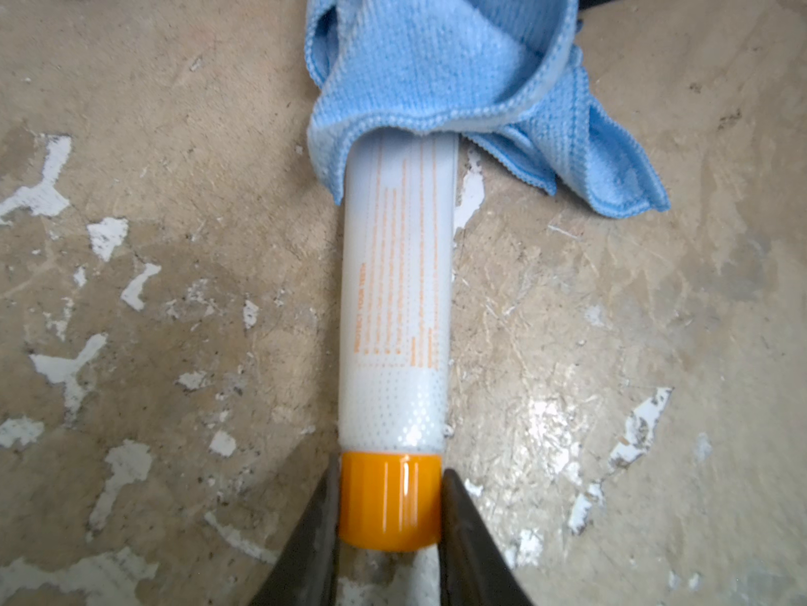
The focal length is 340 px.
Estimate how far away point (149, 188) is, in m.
0.128
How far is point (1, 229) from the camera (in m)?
0.120
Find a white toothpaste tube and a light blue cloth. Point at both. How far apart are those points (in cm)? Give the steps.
White toothpaste tube: at (397, 295), depth ~ 9.7 cm
Light blue cloth: at (443, 67), depth ~ 9.9 cm
Gap across the image ~ 6.4 cm
Depth gap = 9.9 - 9.7 = 0.2 cm
Distance = sqrt(gap across the image**2 + depth gap**2) = sqrt(6.4**2 + 0.2**2) = 6.4 cm
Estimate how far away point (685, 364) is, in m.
0.127
